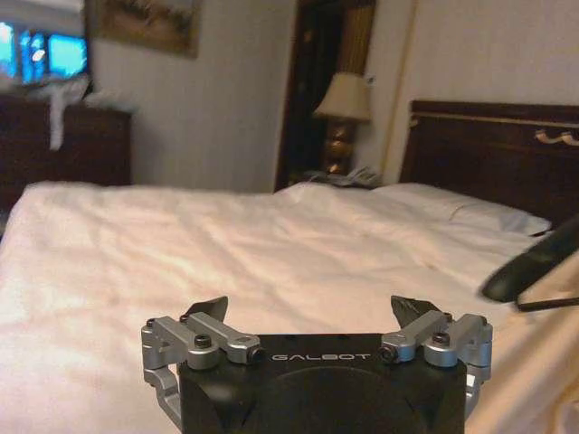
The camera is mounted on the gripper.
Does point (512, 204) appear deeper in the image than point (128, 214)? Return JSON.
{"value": true}
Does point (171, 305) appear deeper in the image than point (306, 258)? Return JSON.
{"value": false}
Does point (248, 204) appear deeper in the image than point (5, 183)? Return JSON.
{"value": false}
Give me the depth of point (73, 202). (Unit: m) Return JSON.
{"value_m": 1.19}
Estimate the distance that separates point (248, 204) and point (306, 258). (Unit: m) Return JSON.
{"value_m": 0.62}
